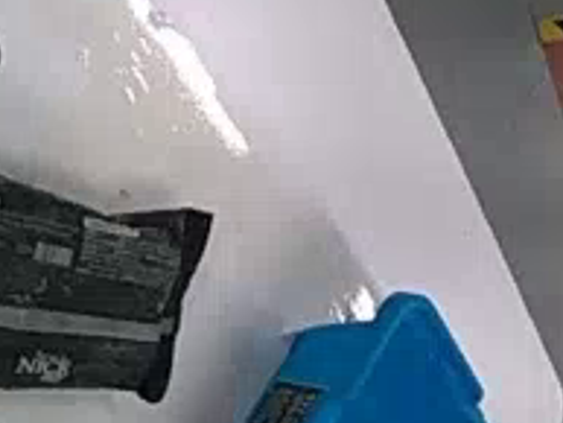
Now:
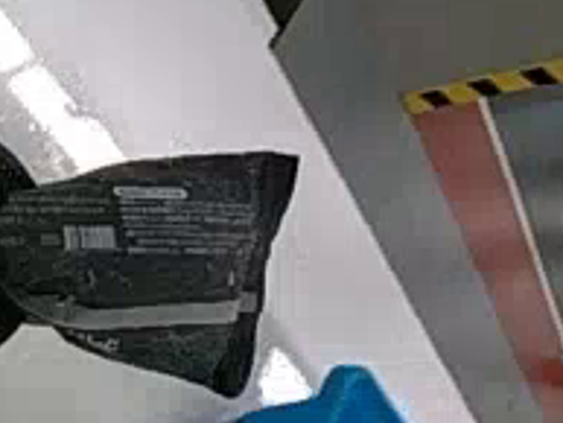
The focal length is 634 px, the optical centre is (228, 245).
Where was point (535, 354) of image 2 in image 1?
out of view
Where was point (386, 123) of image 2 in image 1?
[514, 53]
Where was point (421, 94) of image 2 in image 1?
[557, 21]
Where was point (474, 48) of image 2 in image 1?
out of view
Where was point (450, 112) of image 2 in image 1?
out of view
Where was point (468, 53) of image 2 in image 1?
out of view
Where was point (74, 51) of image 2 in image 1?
out of view
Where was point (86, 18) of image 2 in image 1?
out of view
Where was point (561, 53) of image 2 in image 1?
out of view
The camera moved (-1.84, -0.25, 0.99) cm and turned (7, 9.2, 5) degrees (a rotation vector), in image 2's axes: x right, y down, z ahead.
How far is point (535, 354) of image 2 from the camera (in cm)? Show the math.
In image 1: out of view, so can't triangulate
Estimated depth: about 376.3 cm
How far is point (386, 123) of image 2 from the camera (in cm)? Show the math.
In image 1: (514, 53)
Lens distortion: small
With the camera's turn undone = (514, 53) rotated by (-7, -9.2, -5) degrees = (380, 125)
Disparity in x = 380 - 386 = -6 px, too small to triangulate
Estimated depth: about 237.6 cm
